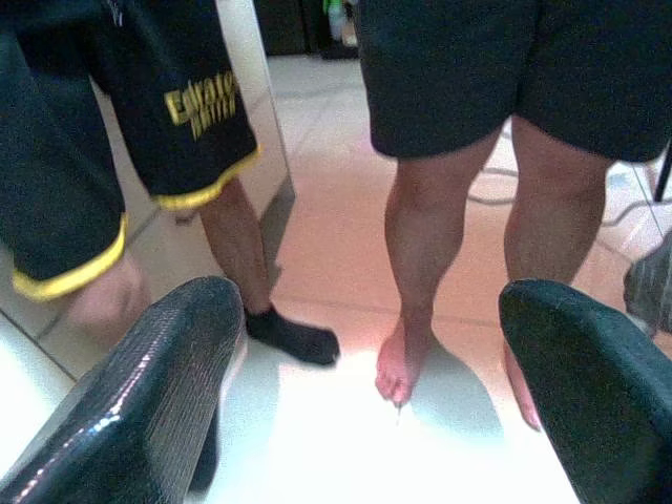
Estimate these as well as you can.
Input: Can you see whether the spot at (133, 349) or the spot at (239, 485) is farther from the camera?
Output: the spot at (239, 485)
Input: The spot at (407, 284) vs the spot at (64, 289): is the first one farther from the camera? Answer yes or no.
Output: yes
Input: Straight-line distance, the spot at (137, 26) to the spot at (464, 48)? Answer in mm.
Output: ~319 millimeters
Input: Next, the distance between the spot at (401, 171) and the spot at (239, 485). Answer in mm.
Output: ~568 millimeters
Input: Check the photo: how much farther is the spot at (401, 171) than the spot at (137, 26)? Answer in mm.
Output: ~135 millimeters
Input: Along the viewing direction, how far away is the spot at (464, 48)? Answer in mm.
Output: ~385 millimeters
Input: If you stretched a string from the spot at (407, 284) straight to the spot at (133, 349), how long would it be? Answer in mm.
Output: ~685 millimeters
